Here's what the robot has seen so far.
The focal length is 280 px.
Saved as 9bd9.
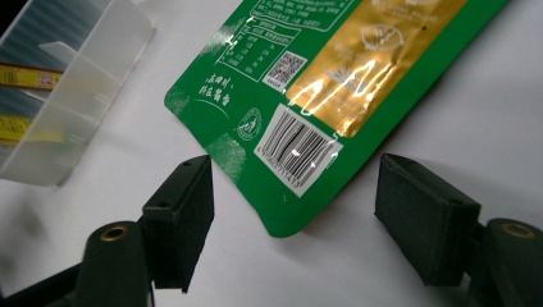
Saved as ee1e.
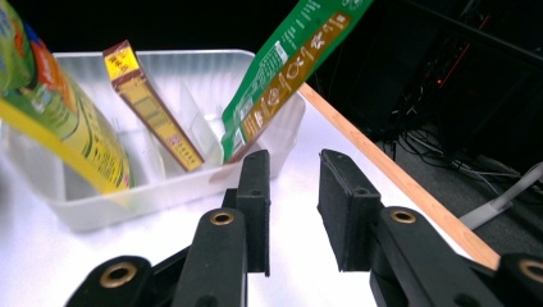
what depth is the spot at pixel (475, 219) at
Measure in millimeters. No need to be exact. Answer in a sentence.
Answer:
Its depth is about 1325 millimeters.
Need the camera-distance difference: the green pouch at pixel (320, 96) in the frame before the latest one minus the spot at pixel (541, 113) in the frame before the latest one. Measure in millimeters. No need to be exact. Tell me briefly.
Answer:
37 millimeters behind.
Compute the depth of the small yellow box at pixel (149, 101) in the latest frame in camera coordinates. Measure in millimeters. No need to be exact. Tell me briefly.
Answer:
Somewhere near 220 millimeters.
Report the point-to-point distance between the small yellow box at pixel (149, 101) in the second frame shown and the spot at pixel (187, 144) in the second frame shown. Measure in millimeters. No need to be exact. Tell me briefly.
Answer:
59 millimeters or so.
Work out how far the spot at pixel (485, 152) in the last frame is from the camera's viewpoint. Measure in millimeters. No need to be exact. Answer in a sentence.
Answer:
The spot at pixel (485, 152) in the last frame sits about 1612 millimeters away.
